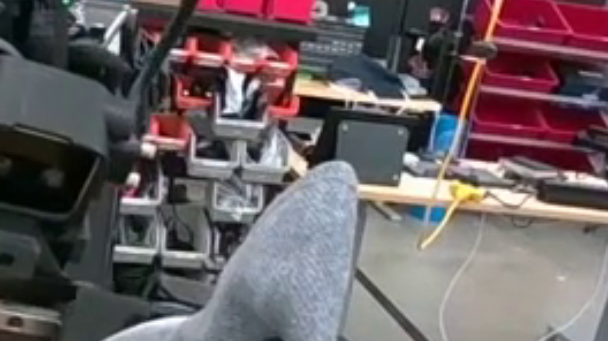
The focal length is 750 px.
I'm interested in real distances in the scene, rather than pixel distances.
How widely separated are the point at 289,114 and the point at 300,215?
7.289 feet

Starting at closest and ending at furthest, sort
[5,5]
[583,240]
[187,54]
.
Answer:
[5,5]
[187,54]
[583,240]

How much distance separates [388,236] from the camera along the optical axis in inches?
173.50

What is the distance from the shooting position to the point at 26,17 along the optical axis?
0.952ft

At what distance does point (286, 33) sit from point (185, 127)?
1.325 feet

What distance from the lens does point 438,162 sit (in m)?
2.791

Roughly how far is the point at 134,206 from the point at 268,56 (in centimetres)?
58.7

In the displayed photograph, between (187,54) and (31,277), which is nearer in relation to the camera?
(31,277)

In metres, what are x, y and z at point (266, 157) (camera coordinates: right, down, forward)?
(-0.121, -0.035, 2.251)

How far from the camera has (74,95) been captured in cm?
25.9

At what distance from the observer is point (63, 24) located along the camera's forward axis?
303 mm

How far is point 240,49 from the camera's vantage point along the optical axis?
2.191 meters

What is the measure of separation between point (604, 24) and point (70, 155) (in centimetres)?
542.7

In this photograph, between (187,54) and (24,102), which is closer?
(24,102)

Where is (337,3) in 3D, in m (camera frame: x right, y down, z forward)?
(0.198, -1.083, 5.060)

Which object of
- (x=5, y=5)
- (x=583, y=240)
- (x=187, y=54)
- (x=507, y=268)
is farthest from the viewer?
(x=583, y=240)

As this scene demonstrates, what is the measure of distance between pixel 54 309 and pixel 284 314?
0.195 m

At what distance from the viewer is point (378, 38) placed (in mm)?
5139

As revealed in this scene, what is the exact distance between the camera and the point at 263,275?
101 millimetres

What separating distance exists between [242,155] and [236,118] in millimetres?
111

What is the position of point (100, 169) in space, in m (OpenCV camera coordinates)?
(-0.072, 0.000, 0.257)

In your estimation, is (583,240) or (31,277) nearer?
(31,277)

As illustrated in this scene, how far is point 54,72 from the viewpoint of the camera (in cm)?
26.1
